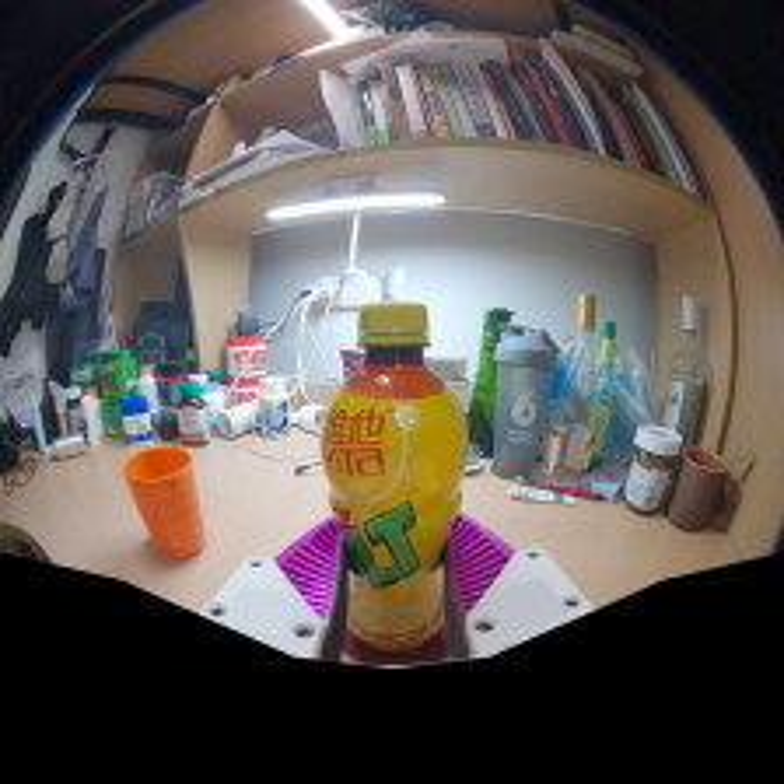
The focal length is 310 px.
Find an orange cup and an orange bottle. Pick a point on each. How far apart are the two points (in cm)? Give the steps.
Orange cup: pixel (162, 481), depth ≈ 18.3 cm
Orange bottle: pixel (397, 439), depth ≈ 9.7 cm
Difference across the image ≈ 19.5 cm
Depth difference = 18.3 - 9.7 = 8.6 cm
Total distance = √(difference across the image² + depth difference²) = √(19.5² + 8.6²) = 21.3 cm
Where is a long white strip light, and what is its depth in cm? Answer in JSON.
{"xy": [372, 201], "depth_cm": 41.8}
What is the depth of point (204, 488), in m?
0.338
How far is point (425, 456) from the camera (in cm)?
9.9
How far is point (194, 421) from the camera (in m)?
0.450
